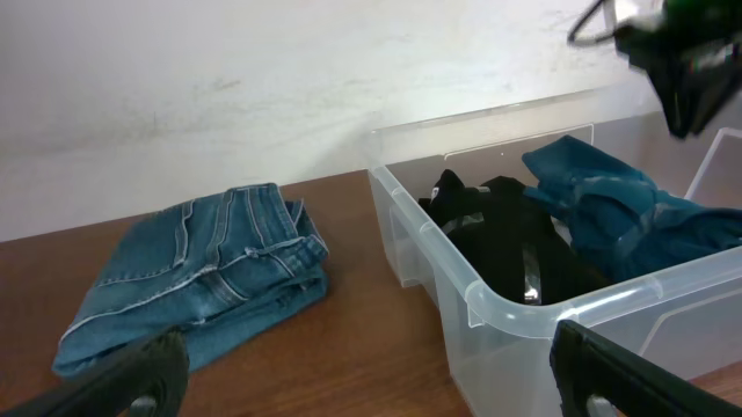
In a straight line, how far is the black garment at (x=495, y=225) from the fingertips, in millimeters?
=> Distance is 254 mm.
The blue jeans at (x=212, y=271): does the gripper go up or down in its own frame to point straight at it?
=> To aim directly at the blue jeans at (x=212, y=271), the end effector must shift, in its own frame, down.
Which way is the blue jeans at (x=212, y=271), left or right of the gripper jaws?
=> The answer is left.
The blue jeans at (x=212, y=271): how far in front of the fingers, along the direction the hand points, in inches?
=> 7.3 in or so.
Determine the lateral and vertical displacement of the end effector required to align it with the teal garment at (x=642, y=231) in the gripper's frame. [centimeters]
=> The gripper should go 20.5 cm to the right and 6.7 cm down.
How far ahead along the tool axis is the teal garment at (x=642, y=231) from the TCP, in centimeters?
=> Roughly 17.7 cm.
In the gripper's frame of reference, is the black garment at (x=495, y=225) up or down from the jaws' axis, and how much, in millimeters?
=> Go 83 mm down.
